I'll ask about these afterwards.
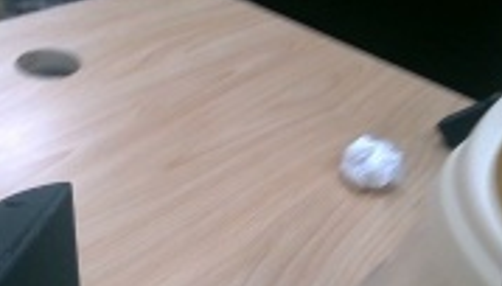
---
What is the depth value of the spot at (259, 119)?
It's roughly 46.9 centimeters from the lens.
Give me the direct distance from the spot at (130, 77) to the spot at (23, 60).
Estimated: 8.4 centimeters.
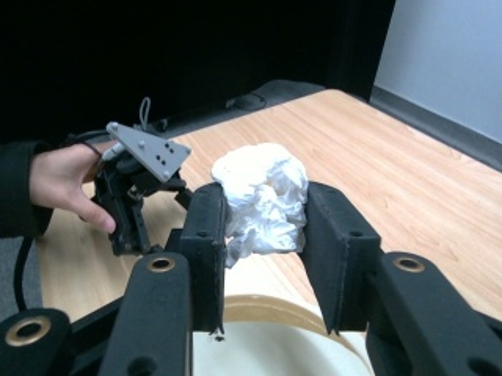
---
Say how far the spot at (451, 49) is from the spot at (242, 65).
About 90.6 centimeters.
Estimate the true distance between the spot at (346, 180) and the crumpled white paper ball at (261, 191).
Close to 41.1 centimeters.
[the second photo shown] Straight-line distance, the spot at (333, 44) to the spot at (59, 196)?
roughly 158.2 centimeters
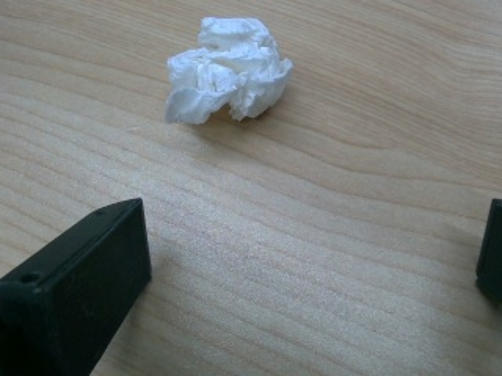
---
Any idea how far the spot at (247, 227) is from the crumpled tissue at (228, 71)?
It comes to 4.7 centimeters.
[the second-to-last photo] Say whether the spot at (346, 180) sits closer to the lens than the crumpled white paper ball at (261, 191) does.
No.
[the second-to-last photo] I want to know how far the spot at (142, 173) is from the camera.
The depth is 32.7 centimeters.
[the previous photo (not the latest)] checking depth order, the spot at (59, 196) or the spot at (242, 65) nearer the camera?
The spot at (59, 196) sits closer.
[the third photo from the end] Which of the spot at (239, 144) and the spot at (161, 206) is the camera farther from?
That's the spot at (239, 144).
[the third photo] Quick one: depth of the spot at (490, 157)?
Roughly 10.6 centimeters from the viewpoint.
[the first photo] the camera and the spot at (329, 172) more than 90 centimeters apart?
No.
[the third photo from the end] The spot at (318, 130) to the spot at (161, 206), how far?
About 15.6 centimeters.
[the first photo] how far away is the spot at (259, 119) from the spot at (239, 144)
~4.1 centimeters
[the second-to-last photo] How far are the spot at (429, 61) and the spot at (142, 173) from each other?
About 165.0 centimeters, straight-line.
